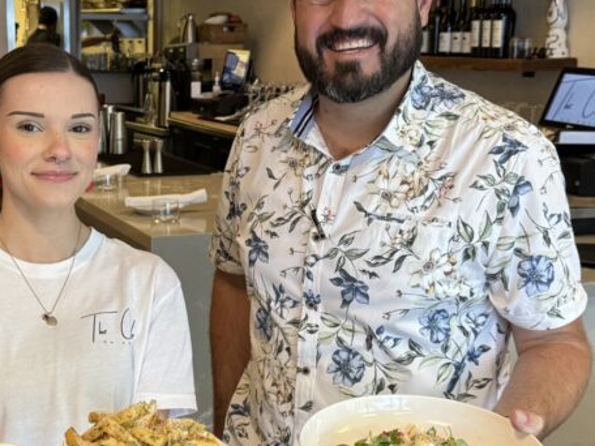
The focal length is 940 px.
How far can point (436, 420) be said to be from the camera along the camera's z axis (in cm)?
142

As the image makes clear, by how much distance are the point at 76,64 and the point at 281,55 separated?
6313mm

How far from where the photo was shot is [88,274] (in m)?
1.41

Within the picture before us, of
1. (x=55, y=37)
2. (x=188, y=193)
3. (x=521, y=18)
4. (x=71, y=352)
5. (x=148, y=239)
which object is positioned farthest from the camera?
(x=55, y=37)

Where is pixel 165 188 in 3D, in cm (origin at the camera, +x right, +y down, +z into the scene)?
(-53, -14, 373)

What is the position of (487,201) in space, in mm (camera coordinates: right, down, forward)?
(265, -31, 1409)

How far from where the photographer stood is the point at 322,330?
147 cm

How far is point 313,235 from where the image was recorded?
1.47m

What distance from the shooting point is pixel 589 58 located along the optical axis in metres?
4.71

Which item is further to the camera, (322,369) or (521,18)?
(521,18)

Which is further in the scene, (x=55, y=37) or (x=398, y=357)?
(x=55, y=37)

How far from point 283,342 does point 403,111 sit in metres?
0.40

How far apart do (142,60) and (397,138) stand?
8472 mm

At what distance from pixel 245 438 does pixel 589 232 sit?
97.7 inches

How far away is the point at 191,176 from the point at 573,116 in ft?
5.48

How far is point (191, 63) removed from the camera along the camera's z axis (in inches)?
322

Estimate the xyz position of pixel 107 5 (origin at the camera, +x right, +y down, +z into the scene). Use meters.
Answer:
(-2.02, -2.32, 9.91)

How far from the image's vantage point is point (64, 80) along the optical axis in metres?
1.35

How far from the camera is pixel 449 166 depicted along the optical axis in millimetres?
1429

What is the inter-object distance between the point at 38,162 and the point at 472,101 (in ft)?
2.21

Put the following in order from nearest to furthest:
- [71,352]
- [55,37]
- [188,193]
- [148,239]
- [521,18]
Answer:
1. [71,352]
2. [148,239]
3. [188,193]
4. [521,18]
5. [55,37]

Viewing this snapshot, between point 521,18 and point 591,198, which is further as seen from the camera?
point 521,18

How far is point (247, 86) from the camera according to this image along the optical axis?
7.71m
